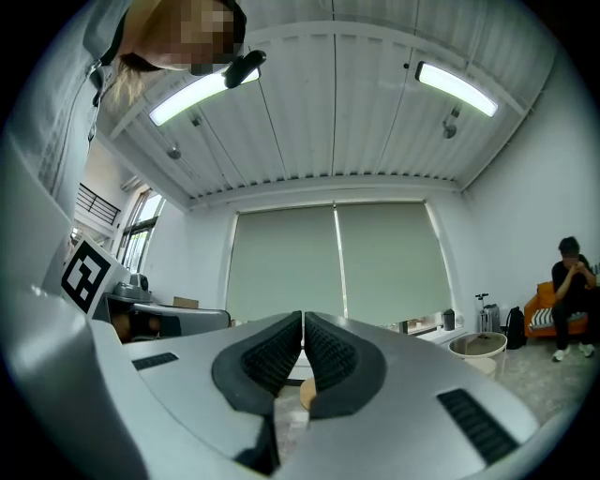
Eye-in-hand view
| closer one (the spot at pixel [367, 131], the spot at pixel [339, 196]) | The spot at pixel [367, 131]. |
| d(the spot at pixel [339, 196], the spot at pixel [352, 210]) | 0.33 meters. |
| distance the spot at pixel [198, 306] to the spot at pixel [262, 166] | 2.47 meters. |
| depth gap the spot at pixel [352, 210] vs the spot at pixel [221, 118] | 1.09 meters. |
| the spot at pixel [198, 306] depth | 1.85 meters. |
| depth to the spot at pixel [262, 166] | 2.06 meters. |
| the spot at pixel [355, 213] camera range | 2.32 meters. |
